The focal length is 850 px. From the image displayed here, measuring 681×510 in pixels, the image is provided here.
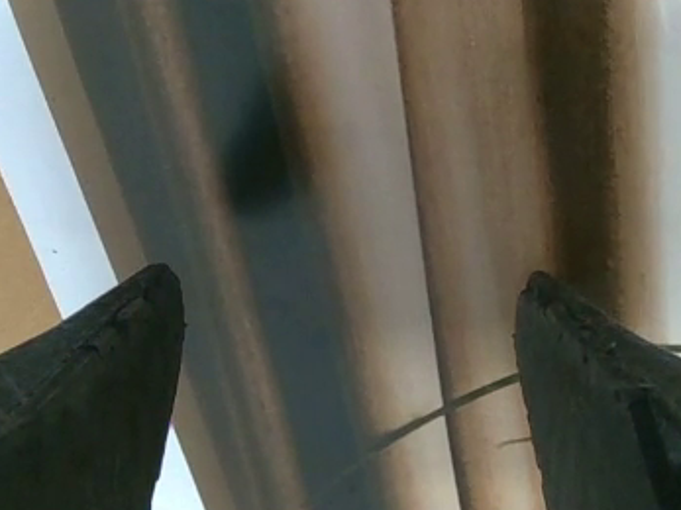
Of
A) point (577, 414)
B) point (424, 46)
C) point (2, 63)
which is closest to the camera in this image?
point (577, 414)

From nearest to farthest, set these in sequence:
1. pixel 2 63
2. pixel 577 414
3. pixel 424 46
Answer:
1. pixel 577 414
2. pixel 424 46
3. pixel 2 63

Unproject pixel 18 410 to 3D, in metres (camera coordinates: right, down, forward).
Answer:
(-0.032, 0.015, 0.086)

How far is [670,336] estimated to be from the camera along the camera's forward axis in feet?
0.490

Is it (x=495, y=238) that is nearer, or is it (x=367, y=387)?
(x=495, y=238)

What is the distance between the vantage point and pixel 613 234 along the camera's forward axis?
0.459ft

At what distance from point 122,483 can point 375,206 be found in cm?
6.2

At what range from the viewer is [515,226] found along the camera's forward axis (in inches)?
5.69

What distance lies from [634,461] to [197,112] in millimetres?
94

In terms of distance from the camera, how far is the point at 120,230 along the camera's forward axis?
170 millimetres

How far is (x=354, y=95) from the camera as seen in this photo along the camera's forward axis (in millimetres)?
138

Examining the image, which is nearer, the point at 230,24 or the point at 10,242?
the point at 230,24

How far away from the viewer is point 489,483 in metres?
0.183

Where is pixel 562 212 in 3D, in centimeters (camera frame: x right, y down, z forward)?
(3.7, -0.7, 14.0)

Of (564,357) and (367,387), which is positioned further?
(367,387)

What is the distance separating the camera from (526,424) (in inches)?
6.72

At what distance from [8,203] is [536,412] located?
11.1cm

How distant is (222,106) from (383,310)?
4.9 centimetres

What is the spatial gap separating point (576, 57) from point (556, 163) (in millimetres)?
19

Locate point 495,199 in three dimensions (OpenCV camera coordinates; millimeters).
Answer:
(26, -10, 142)

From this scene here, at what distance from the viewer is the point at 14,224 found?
0.578ft

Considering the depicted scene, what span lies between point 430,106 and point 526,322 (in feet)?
0.129

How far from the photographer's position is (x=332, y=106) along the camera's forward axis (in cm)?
14.1
